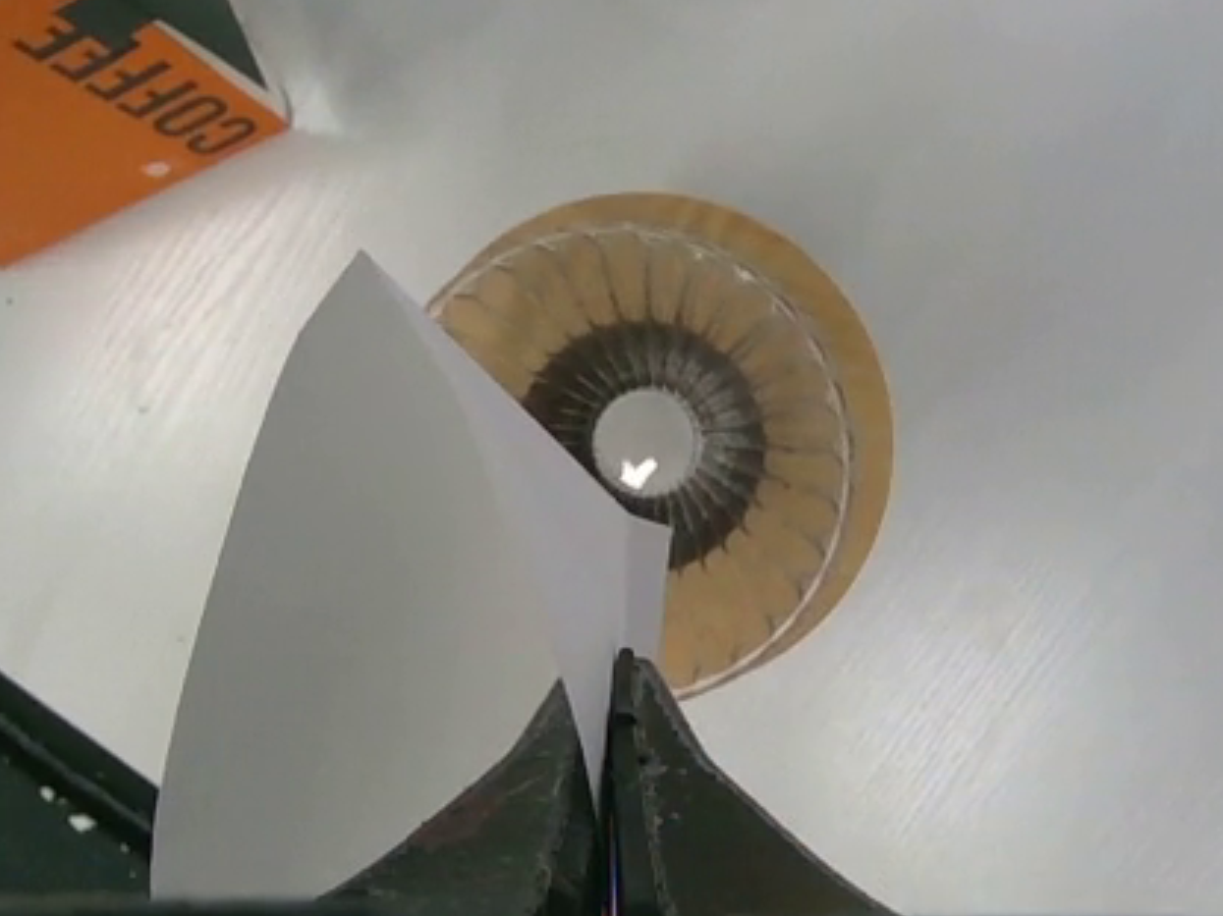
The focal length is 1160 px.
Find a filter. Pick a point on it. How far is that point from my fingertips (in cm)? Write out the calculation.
Where the fingertips would meet: at (613, 679), depth ≈ 14.9 cm
Filter: at (658, 328), depth ≈ 27.1 cm
Ahead = object depth - fingertip depth = 27.1 - 14.9 = 12.2 cm
Right of the fingertips ≈ 0.8 cm
Down from the fingertips ≈ -6.6 cm
Total distance = √(ahead² + right² + down²) = √(12.2² + 0.8² + (-6.6)²) = 13.9 cm
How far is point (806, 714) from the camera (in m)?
0.427
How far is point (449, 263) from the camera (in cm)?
41.9
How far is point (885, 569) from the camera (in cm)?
41.6
